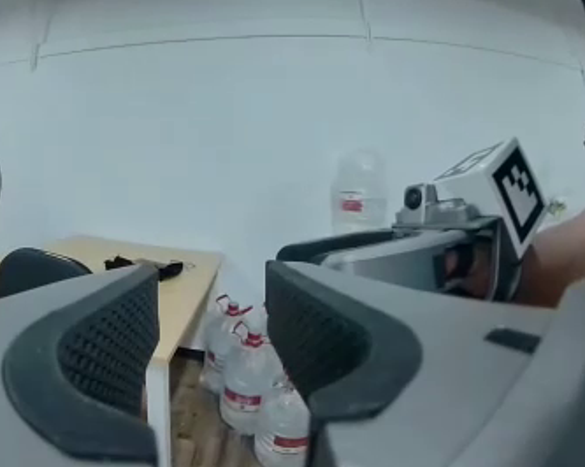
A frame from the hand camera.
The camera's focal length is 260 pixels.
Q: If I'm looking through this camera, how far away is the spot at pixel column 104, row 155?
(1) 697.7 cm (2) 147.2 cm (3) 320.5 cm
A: (2)
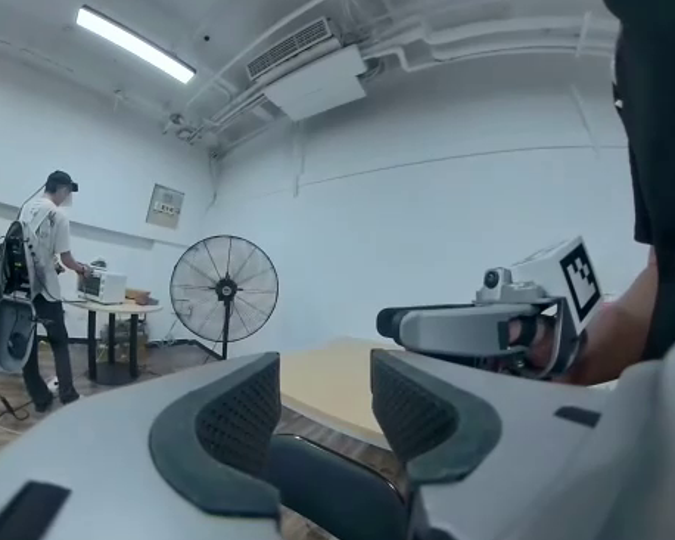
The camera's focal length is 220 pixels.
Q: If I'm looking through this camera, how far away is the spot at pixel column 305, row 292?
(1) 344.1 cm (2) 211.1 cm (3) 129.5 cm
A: (2)
